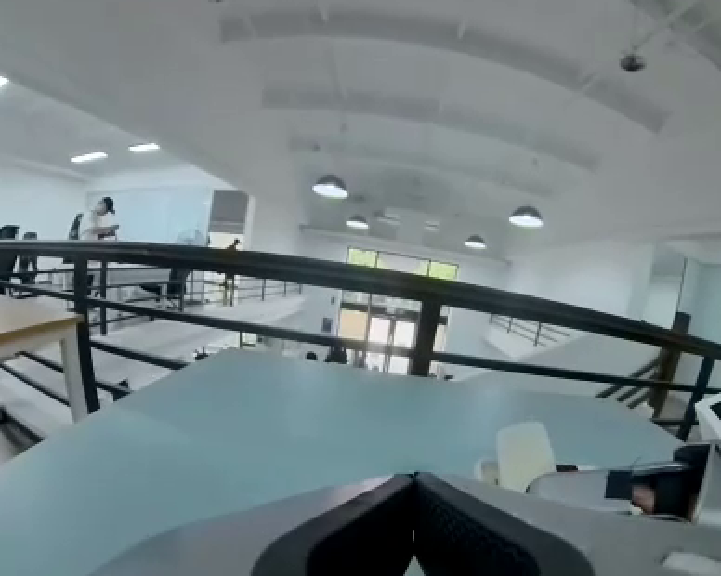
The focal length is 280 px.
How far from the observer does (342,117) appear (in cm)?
459.6

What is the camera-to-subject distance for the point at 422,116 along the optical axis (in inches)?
162.93

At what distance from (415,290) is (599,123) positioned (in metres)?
4.319

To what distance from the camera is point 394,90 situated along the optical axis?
148.02 inches

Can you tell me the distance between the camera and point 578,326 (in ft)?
2.420

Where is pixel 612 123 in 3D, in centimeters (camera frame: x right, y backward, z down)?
(323.4, -266.4, -242.1)

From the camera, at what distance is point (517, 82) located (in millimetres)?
2880

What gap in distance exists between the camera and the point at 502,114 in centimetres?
353.2

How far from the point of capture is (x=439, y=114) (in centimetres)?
398.6

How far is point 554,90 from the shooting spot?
2.710m

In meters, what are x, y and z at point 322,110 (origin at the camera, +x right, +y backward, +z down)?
(-0.713, -4.480, -2.969)

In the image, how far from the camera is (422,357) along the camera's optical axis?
82.1 cm

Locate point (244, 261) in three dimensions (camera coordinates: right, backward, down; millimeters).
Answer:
(-361, -877, -88)
